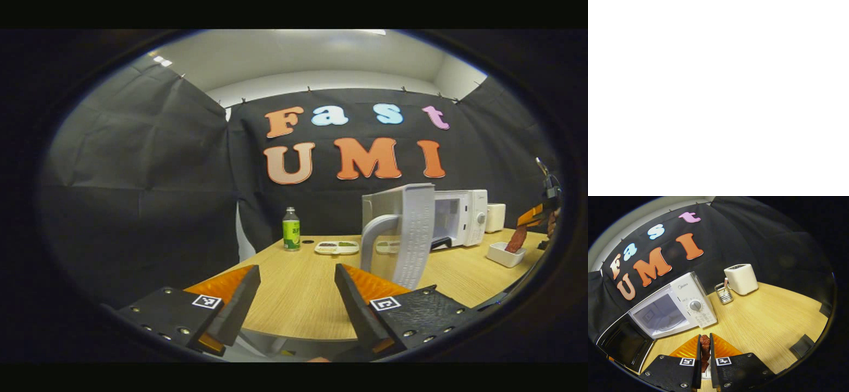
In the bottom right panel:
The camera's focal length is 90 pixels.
In three-dimensional space, how far apart are the spot at pixel <694, 240> and the food seen at <705, 349>?
a: 79.4cm b: 37.2cm c: 54.4cm d: 116.0cm

a

distance the spot at pixel <705, 309> and the spot at pixel <678, 276>
a: 31.5cm b: 126.0cm c: 79.4cm d: 50.0cm

d

what depth is the food seen at <705, 349> at
a: 17.8cm b: 9.2cm

b

What's the z-distance of the spot at pixel <701, 256> from the camera?
a: 272.1cm b: 168.6cm c: 64.7cm d: 104.5cm

c

The spot at pixel <646, 284> is how far from the camera?
a: 59.1cm b: 168.0cm c: 35.0cm d: 99.6cm

a

With the spot at pixel <746, 332> as zero, what's the depth of the spot at pixel <705, 309>?
a: 10.7cm b: 5.8cm

b

What's the z-distance of the spot at pixel <678, 276> from the camera?
a: 65.3cm b: 106.6cm

a

How distant is the spot at pixel <746, 332> from the spot at pixel <701, 256>?
a: 272.7cm b: 135.5cm c: 548.6cm d: 67.4cm

d

